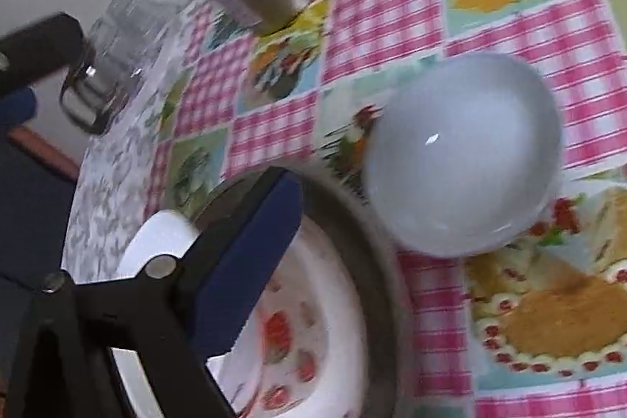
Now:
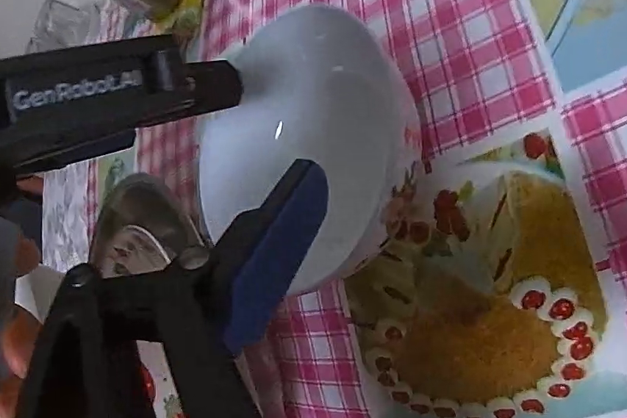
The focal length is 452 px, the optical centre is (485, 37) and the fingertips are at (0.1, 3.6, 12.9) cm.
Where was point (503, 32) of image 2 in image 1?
[614, 92]
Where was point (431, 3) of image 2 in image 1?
[558, 65]
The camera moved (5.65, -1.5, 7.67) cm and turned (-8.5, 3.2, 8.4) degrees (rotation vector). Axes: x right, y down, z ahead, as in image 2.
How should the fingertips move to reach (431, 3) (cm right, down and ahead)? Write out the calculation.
Same point in image 1: (558, 65)
Lens distortion: small
Corrected for the turn = (558, 65) rotated by (8.5, -3.2, -8.4) degrees = (531, -11)
Shift in x = 531 − 431 = 100 px
Pixels from centre = 531 − 485 = 46 px
Depth = (focal length × move right − pixels from centre × move ahead) ÷ shift = (452 × 5.65 − 46 × 7.67) ÷ 100 = (2553.8 − 352.82) ÷ 100 = 2200.98 ÷ 100 = 22.0 cm
Right of the camera = (x − centre x) × depth ÷ focal length = (431 − 485) × 22.0 ÷ 452 = -2.6 cm
Down from the camera = (y − centre y) × depth ÷ focal length = (3 − 37) × 22.0 ÷ 452 = -1.7 cm
Offset = (right, down, depth) − fingertips = (-2.6, -1.7, 22.0) − (0.1, 3.6, 12.9) = (-2.7, -5.3, 9.1) cm
Between the fingers? no
